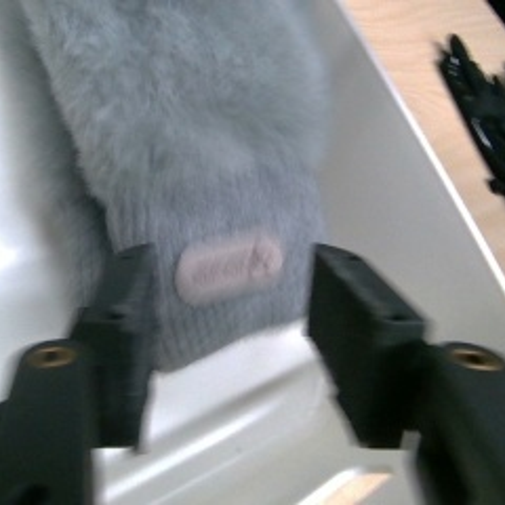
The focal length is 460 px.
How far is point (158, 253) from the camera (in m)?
0.14
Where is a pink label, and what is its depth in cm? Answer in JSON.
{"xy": [228, 266], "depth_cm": 14.6}
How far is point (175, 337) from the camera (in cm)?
13.7
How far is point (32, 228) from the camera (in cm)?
19.5
